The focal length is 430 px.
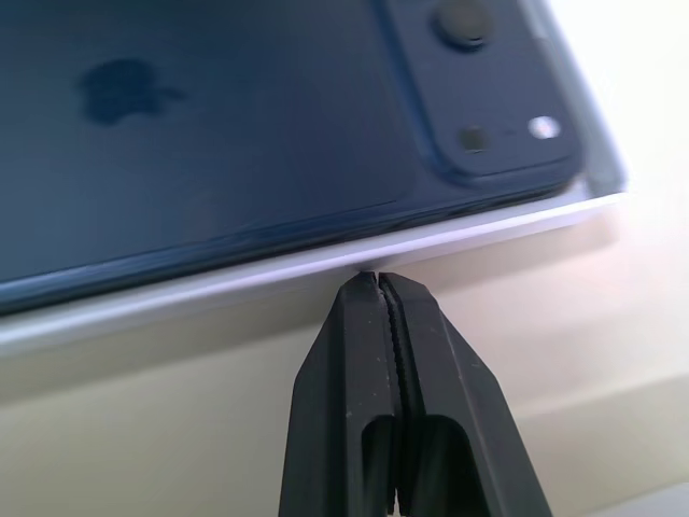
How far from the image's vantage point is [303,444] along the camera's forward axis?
0.187 ft

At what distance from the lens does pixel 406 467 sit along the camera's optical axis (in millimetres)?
61

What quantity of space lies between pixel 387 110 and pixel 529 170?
3.5cm

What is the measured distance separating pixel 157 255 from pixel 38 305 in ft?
0.073

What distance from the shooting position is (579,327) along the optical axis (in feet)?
0.359

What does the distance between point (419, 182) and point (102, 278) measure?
6.3cm

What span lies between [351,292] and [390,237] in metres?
0.019

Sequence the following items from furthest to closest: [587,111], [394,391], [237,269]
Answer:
[587,111] > [237,269] > [394,391]

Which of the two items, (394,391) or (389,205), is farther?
(389,205)

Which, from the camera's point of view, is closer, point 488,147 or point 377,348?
point 377,348

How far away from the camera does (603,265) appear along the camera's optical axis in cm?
11.5

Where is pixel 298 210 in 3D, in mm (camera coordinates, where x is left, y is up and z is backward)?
(8, 9, -84)

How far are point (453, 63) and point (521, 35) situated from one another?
0.021 metres

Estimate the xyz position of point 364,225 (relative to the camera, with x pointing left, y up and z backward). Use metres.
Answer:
(-0.005, 0.006, -0.086)

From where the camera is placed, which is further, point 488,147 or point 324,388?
point 488,147

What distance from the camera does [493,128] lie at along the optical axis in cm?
9.7

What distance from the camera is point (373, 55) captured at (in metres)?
0.095

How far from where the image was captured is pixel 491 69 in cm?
9.9

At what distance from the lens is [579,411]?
0.102m

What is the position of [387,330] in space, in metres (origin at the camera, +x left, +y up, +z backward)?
(-0.008, -0.012, -0.072)

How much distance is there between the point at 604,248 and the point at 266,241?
0.093m

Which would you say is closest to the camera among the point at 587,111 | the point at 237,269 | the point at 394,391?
the point at 394,391

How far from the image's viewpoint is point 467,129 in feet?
0.306
